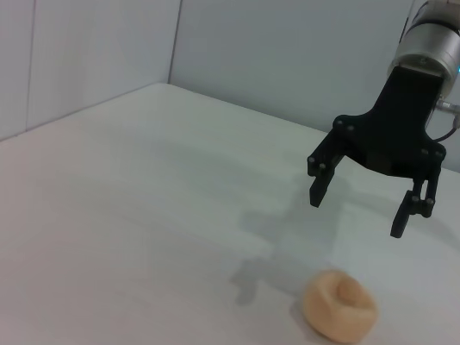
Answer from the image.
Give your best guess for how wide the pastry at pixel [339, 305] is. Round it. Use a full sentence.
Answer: The width across the pastry at pixel [339, 305] works out to 6 cm.
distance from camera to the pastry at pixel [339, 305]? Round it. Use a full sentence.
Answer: The depth of the pastry at pixel [339, 305] is 41 cm.
